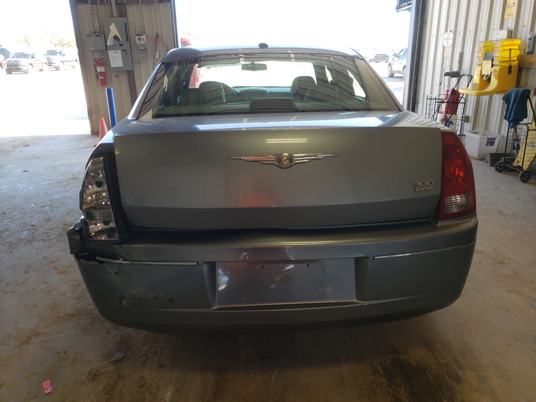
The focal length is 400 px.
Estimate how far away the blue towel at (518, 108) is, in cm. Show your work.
Edge pixels: (514, 88), (514, 127)
Physical size ~ 42.6 cm
Size in the image = 127 - 88 = 39 px
Distance = focal length * physical size / size in the image = 400 * 42.6 / 39 = 436.9 cm
